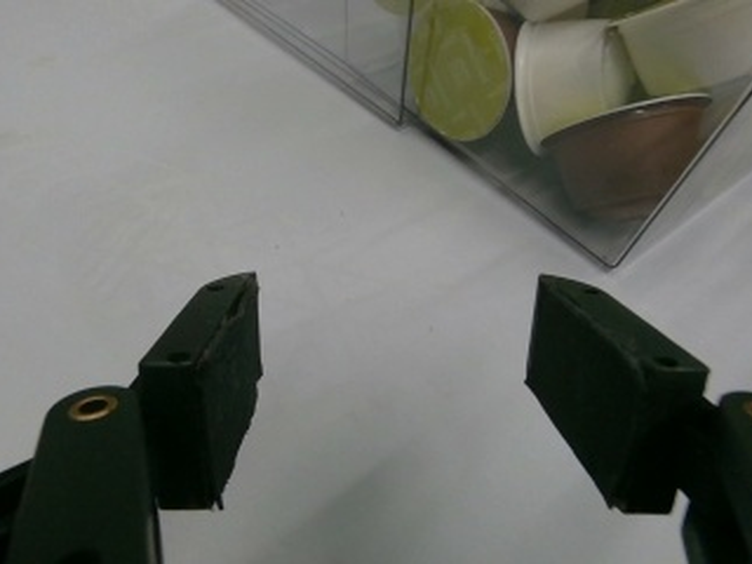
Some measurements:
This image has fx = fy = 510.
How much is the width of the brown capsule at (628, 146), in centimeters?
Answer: Something like 5.3 centimeters.
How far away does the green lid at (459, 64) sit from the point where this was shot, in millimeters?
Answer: The green lid at (459, 64) sits about 238 millimeters away.
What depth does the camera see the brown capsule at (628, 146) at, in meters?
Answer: Roughly 0.199 meters from the viewpoint.
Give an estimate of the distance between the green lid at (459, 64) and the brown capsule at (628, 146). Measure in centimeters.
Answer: I get 8.5 centimeters.
